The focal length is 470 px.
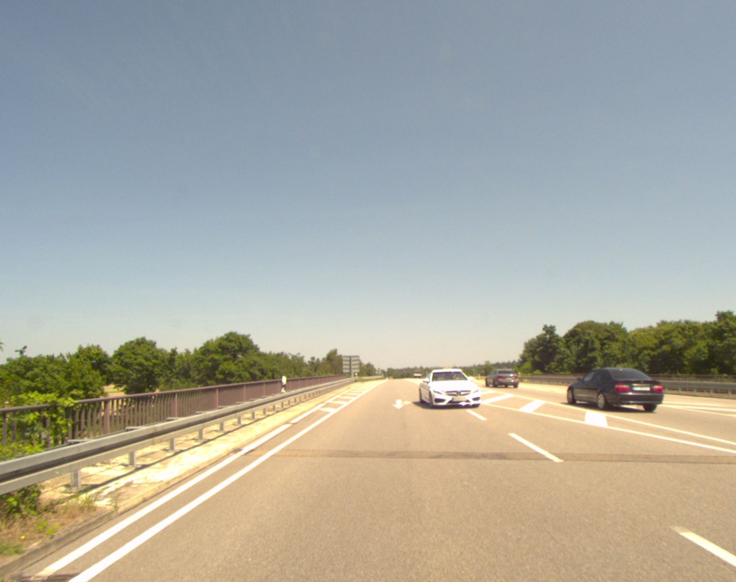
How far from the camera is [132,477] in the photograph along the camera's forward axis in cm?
689

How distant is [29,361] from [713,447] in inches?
2116

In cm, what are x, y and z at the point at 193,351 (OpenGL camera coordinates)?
(-2668, -961, -7357)

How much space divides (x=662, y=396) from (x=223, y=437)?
11.6 metres

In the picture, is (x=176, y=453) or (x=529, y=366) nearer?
(x=176, y=453)

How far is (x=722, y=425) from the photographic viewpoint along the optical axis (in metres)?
11.4

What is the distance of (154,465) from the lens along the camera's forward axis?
787 cm

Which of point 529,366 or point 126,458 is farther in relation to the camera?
point 529,366

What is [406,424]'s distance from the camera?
13.0 metres

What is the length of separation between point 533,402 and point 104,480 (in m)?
17.0

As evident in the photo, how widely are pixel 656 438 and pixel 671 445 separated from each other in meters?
0.76

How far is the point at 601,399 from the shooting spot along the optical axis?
46.5 feet

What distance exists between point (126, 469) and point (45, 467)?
7.44ft

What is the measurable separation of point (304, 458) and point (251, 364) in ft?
191

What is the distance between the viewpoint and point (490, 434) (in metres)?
10.6

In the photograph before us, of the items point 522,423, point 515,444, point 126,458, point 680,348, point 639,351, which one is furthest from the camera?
point 639,351

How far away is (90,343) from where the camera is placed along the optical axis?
67.1 metres

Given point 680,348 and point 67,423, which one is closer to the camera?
point 67,423

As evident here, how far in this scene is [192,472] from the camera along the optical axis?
7.40m

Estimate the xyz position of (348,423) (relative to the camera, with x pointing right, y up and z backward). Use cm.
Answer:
(-58, -403, -1385)

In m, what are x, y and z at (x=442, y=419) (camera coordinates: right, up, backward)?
(2.35, -3.99, -13.97)

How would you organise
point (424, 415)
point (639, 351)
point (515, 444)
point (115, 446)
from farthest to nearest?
1. point (639, 351)
2. point (424, 415)
3. point (515, 444)
4. point (115, 446)

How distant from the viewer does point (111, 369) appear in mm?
64342
